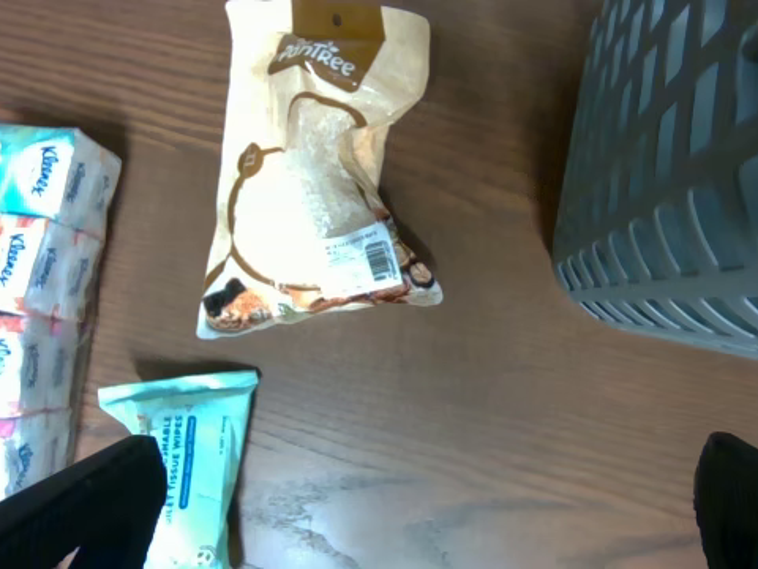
Imagine someone sliding the teal wipes packet at (190, 410) over to the cream snack bag at (310, 253). Right or left, in the image?
Answer:
right
To get the cream snack bag at (310, 253) onto the teal wipes packet at (190, 410), is the required image direction down or up?
Answer:
down
